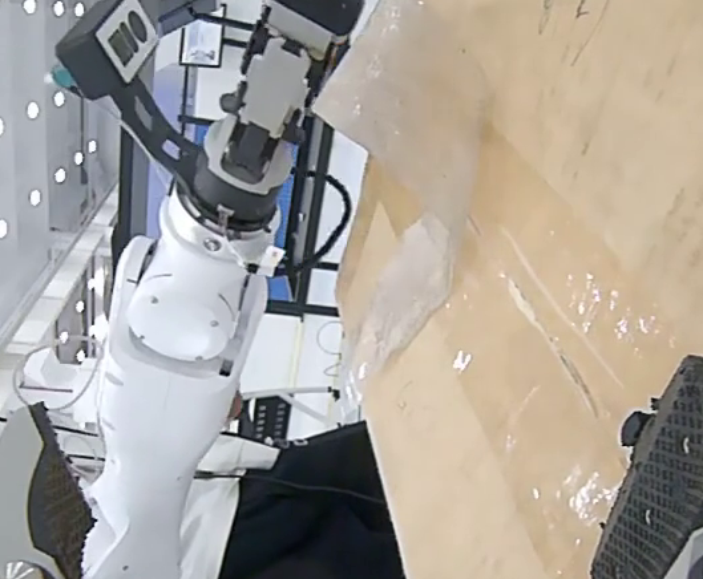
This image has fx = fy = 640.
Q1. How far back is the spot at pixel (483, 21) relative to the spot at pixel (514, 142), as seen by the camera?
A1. Relative to the spot at pixel (514, 142), the spot at pixel (483, 21) is further back by 3.0cm.

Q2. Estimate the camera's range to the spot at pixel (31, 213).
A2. Seen from the camera, the spot at pixel (31, 213) lies at a depth of 517.0cm.

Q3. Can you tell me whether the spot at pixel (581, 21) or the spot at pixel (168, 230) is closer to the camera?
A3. Between the spot at pixel (581, 21) and the spot at pixel (168, 230), the one that comes first in depth is the spot at pixel (581, 21).

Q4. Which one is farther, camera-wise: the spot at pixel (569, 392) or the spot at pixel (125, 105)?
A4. Comparing how far the spot at pixel (569, 392) and the spot at pixel (125, 105) are from the camera, the farther is the spot at pixel (125, 105).

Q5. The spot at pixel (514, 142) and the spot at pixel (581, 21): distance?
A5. As the crow flies, the spot at pixel (514, 142) to the spot at pixel (581, 21) is 4.1cm.

